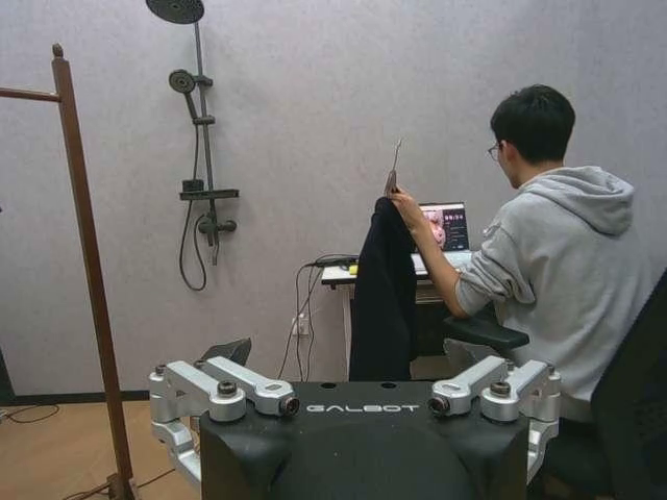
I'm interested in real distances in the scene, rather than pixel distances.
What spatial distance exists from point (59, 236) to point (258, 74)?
1.35 m

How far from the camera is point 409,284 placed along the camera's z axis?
3.570 feet

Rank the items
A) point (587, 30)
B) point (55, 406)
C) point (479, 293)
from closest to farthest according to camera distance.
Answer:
point (479, 293), point (587, 30), point (55, 406)

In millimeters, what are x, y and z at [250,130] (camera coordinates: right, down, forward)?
(-384, -601, 2010)

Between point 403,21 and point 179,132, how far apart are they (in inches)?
47.60

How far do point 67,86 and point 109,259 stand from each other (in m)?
1.13

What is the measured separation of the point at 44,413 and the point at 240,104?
1.94 metres

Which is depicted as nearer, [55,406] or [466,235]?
[466,235]

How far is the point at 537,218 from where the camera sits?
3.009ft

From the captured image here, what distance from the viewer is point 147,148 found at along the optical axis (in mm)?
2048

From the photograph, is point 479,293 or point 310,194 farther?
point 310,194

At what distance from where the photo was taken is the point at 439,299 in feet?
5.19

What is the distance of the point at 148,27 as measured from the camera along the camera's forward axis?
6.470ft

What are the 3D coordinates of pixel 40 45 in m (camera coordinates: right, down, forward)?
(-1.435, -1.032, 2.013)

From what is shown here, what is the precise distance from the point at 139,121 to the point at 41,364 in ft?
4.74

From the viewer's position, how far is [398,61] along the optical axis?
6.331 ft

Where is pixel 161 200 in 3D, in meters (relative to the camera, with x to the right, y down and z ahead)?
(-0.856, -0.265, 2.078)

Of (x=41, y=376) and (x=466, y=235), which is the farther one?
(x=41, y=376)

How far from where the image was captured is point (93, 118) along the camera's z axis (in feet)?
6.71

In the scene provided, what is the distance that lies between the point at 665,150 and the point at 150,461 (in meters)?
2.33

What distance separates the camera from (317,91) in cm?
196.9

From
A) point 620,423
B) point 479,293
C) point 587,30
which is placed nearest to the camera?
point 620,423

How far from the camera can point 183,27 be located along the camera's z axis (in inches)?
77.22
